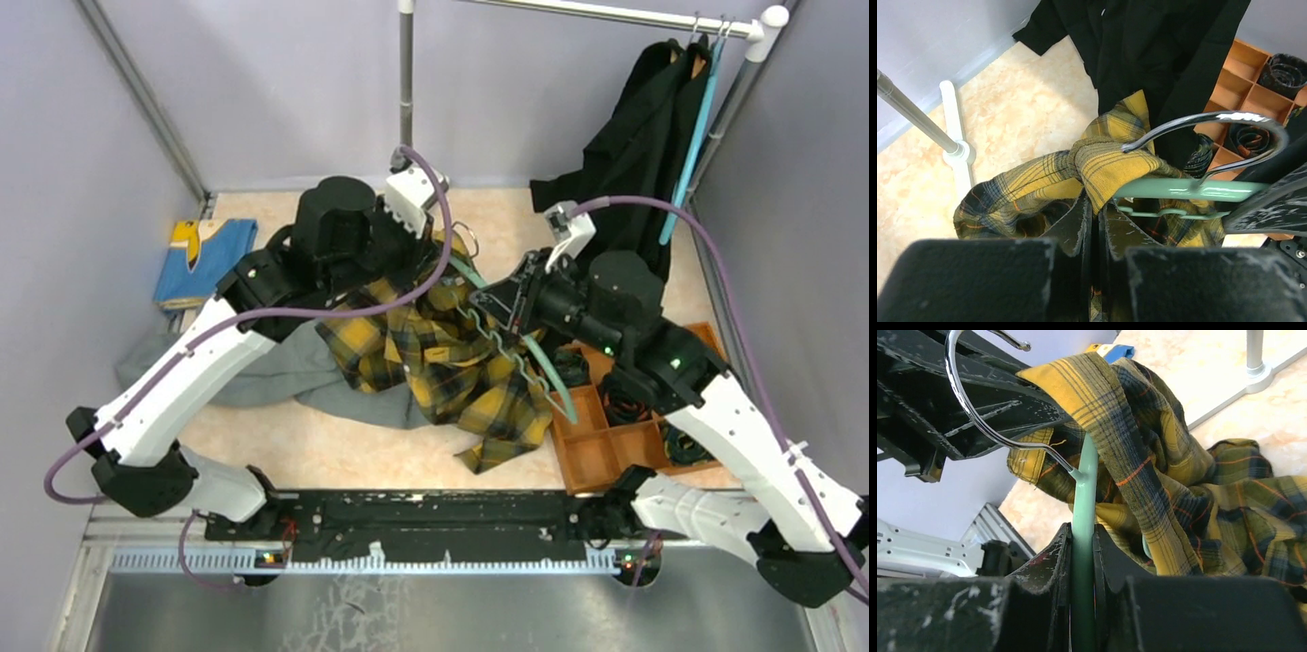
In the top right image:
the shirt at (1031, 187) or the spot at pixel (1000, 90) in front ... The shirt at (1031, 187)
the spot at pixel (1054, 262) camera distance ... 4 centimetres
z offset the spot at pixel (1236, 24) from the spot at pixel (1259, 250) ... 25 centimetres
